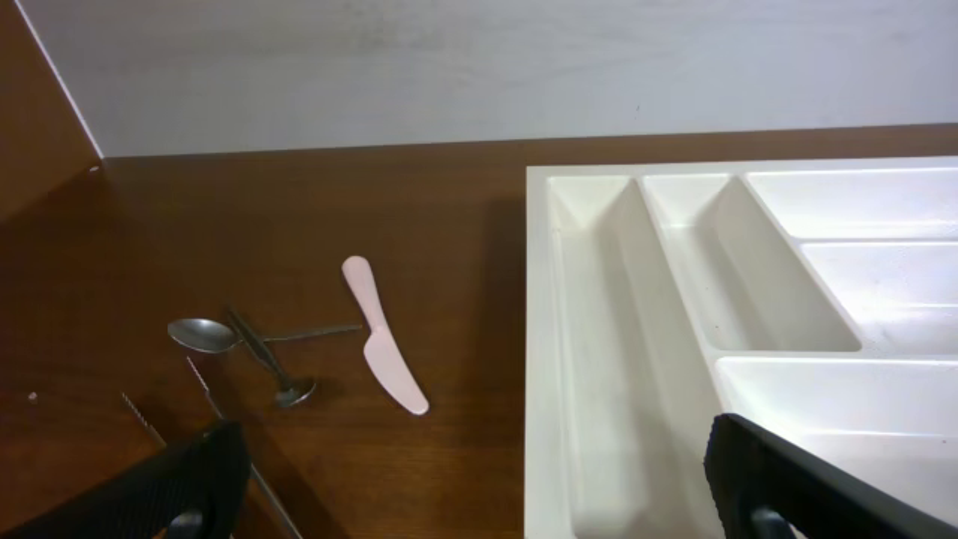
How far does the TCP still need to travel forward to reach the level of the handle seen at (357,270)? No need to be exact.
About 29 cm, forward only.
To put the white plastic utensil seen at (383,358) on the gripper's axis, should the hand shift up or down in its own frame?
The gripper should go down.
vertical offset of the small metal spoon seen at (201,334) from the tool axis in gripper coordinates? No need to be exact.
You'd move 12 cm down.
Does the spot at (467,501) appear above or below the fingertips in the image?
In the image, the spot at (467,501) is below the fingertips.
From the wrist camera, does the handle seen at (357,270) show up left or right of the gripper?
For the handle seen at (357,270), it's left.
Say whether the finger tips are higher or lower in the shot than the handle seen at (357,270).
The finger tips are lower in the shot.
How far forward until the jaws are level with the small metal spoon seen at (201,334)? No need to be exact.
22 cm along the approach axis.
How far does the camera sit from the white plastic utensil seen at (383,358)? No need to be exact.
That's 32 cm.
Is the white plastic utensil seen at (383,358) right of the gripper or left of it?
Left, I think.
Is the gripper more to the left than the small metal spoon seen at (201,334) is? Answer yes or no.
no
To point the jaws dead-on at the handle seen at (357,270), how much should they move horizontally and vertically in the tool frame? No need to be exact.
You'd move 10 cm left and 10 cm down.
